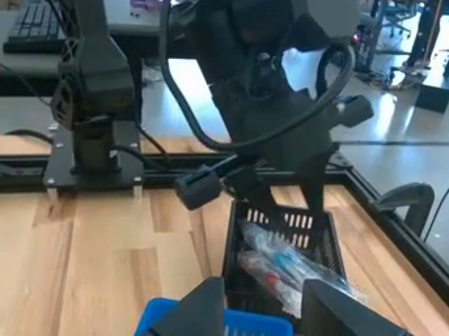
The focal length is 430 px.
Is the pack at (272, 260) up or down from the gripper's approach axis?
down
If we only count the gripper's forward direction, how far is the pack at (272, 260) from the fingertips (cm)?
26.2
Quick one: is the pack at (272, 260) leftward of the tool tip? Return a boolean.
False
